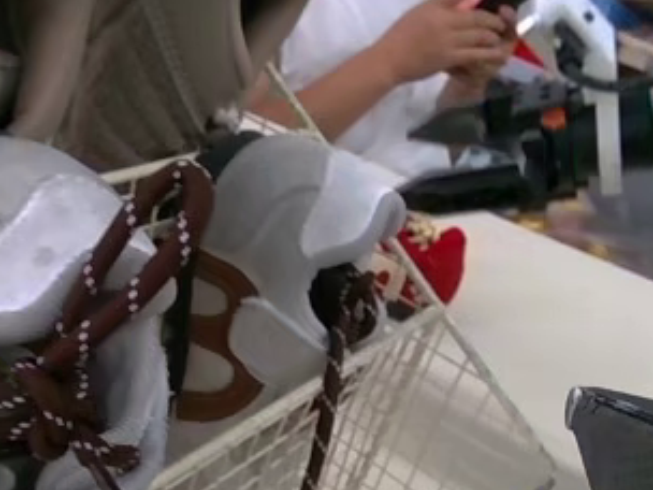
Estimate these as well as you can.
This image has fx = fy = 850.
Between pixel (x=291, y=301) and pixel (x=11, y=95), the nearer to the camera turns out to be pixel (x=11, y=95).
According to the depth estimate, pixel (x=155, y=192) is 0.142 m from the camera.
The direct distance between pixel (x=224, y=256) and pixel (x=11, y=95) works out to 0.084 m.
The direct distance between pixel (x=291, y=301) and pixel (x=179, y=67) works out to 0.077 m.
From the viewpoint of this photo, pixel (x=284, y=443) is 0.261 m away.
